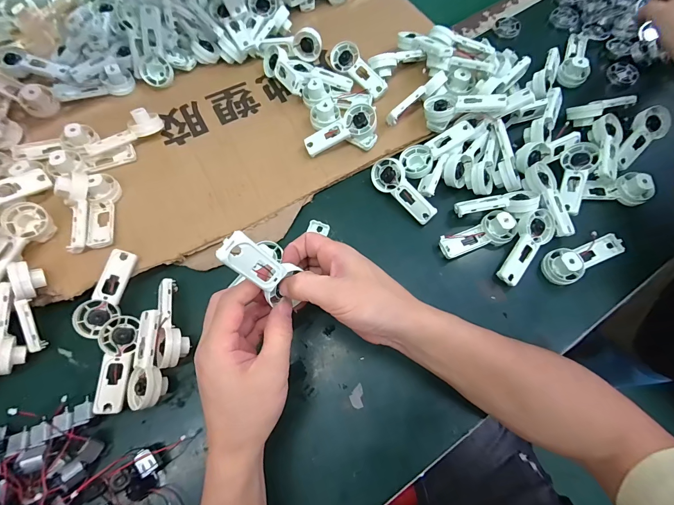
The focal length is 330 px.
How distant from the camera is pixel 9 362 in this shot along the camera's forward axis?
33.2cm

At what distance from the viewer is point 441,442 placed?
0.315 metres

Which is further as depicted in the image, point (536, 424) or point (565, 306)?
point (565, 306)

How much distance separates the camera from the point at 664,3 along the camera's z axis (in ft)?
1.277

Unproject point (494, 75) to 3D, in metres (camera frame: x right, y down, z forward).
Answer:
(0.199, -0.222, 0.414)

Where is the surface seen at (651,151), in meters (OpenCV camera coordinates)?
(0.377, -0.120, 0.387)

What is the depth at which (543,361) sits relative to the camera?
279mm

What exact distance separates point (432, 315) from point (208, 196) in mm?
299

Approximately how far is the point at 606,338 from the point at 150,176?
2.721 ft

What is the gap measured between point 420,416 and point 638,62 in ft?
1.868

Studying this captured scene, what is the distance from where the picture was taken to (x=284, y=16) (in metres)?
0.492

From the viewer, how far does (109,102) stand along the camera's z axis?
0.464 meters

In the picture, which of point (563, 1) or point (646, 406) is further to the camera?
point (646, 406)

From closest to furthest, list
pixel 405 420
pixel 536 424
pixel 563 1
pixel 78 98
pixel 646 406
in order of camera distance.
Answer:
pixel 536 424, pixel 405 420, pixel 78 98, pixel 563 1, pixel 646 406

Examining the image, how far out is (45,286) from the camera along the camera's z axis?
356 mm

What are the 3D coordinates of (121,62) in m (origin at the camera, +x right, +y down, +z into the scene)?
(-0.293, -0.259, 0.460)

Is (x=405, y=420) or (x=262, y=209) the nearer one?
(x=405, y=420)

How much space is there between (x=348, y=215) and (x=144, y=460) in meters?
0.326

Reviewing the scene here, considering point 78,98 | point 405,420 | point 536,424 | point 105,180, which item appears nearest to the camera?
point 536,424

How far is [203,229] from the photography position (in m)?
0.391

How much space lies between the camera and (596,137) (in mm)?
410

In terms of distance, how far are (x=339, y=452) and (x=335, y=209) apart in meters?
0.270

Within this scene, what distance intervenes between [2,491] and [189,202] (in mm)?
322
